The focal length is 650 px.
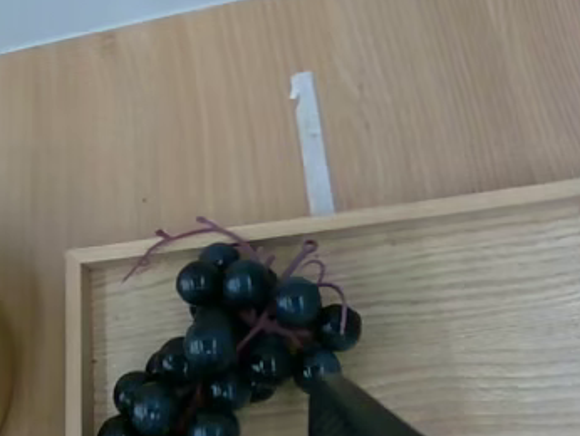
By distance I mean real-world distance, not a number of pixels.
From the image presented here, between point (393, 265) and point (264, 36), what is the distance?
15.5 centimetres

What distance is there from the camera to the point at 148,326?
320 millimetres

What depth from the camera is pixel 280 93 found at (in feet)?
1.191

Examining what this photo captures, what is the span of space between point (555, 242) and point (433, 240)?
53 millimetres

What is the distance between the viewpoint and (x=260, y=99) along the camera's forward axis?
1.193 ft

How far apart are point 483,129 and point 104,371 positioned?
0.225 m

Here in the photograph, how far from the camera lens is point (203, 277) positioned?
28.3 cm

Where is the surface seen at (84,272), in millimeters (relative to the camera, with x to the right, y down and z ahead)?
(-105, 28, 321)

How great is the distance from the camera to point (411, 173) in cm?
33.9

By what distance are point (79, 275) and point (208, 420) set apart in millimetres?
108

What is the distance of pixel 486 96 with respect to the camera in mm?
348

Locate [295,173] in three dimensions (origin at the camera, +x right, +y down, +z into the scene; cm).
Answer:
(0.2, -2.3, 34.6)

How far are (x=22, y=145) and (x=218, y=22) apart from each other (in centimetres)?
13.8

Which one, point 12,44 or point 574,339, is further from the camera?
point 12,44

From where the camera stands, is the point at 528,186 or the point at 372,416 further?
the point at 528,186

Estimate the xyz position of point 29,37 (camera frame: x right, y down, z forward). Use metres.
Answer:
(-0.163, -0.113, 0.390)

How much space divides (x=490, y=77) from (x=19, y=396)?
296 millimetres

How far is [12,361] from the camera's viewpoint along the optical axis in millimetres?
328

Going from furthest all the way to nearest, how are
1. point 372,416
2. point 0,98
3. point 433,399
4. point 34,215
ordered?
point 0,98, point 34,215, point 433,399, point 372,416

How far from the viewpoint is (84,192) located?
358 millimetres

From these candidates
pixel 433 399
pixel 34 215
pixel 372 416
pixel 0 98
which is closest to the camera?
pixel 372 416

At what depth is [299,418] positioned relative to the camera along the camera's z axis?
0.977 ft

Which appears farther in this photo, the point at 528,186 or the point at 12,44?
the point at 12,44
